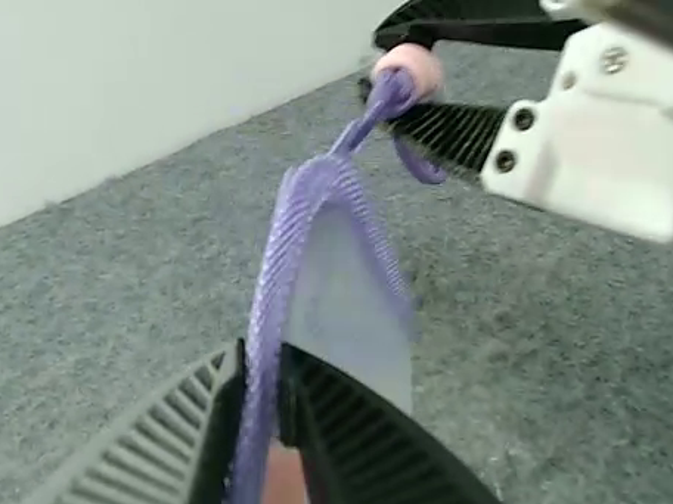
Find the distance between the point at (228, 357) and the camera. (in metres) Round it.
0.12m
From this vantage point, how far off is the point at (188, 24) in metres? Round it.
0.50m
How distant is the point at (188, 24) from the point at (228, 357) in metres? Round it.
0.43m
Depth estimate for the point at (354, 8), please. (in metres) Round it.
0.58m
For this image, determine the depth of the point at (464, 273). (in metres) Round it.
0.39m
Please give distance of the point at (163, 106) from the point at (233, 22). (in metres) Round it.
0.09m
